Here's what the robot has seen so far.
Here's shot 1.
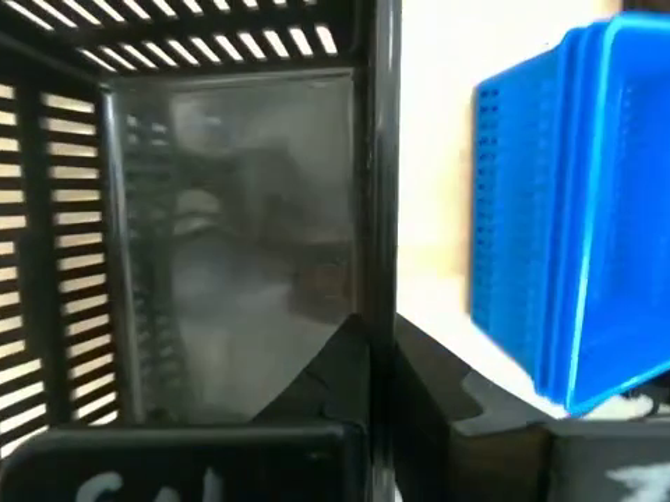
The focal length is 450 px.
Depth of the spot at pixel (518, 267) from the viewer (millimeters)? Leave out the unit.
196
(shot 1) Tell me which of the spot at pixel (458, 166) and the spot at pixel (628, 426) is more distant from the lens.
spot at pixel (458, 166)
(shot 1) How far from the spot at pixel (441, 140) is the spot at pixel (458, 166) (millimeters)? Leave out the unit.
17
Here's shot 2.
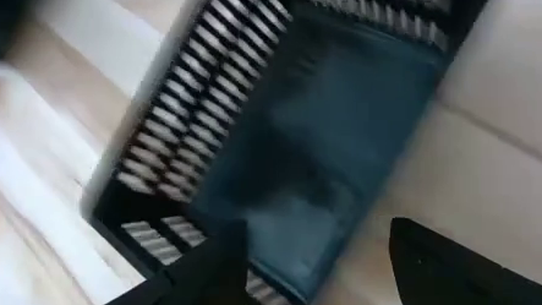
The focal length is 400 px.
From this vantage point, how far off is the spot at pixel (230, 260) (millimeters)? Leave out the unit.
82
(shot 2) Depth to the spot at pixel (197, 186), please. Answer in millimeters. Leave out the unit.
220
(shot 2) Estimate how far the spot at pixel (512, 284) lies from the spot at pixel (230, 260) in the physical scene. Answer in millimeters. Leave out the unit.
52
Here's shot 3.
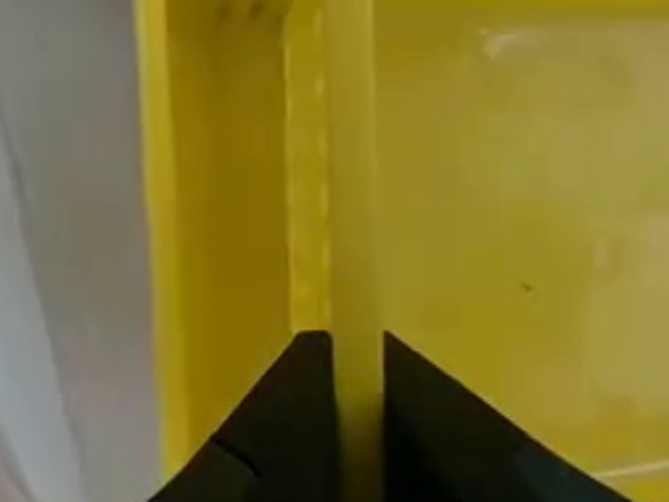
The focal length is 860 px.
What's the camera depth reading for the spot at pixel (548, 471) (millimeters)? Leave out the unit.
71
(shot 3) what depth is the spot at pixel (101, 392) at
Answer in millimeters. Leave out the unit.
354
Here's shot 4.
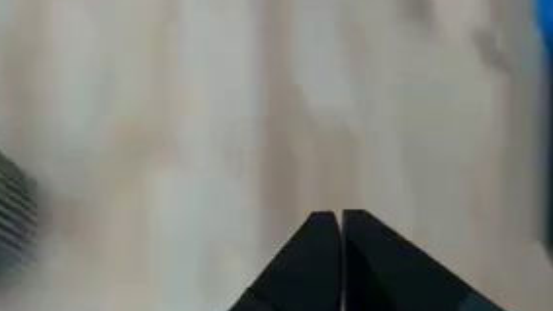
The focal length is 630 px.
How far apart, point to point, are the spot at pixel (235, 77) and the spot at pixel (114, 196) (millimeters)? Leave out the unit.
148
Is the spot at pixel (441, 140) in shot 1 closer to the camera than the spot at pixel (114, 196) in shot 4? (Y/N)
Y.
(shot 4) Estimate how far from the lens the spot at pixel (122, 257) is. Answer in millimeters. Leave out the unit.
520
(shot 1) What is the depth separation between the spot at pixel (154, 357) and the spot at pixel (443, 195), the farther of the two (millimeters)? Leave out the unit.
35
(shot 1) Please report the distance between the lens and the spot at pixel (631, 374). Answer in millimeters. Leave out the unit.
207
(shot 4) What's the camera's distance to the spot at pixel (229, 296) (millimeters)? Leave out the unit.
497
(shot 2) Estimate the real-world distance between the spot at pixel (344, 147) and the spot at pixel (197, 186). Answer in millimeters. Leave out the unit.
84
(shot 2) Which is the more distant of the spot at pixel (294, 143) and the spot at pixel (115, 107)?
spot at pixel (115, 107)
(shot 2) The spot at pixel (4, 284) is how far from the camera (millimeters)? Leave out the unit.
284
